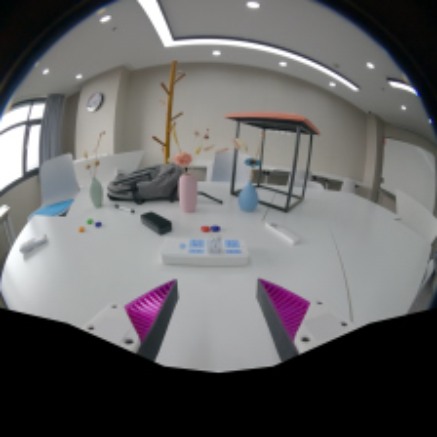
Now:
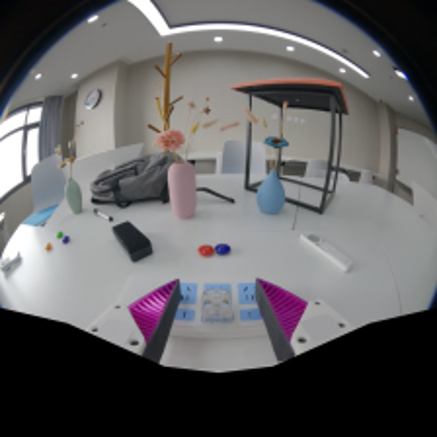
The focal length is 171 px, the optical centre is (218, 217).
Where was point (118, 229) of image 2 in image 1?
[145, 215]
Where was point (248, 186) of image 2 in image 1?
[233, 191]
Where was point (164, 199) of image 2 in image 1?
[172, 199]
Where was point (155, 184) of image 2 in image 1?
[165, 187]
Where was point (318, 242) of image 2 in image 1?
[277, 227]
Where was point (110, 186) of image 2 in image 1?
[129, 187]
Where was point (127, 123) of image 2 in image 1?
[126, 129]
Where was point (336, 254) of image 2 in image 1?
[288, 234]
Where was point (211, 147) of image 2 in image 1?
[203, 156]
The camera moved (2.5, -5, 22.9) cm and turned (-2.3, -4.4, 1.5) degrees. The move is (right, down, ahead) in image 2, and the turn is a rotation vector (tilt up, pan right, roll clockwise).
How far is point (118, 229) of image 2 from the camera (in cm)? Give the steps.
Same point in image 1: (145, 215)
Lens distortion: too large to triangulate
Depth ~ 35.4 cm
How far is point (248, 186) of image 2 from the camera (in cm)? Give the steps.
Same point in image 1: (233, 191)
Lens distortion: small
Without the rotation = (233, 191) rotated by (2.3, 4.4, -1.5) degrees = (246, 183)
Shift in y = 183 - 186 = -3 px, too small to triangulate
Depth ~ 71.6 cm
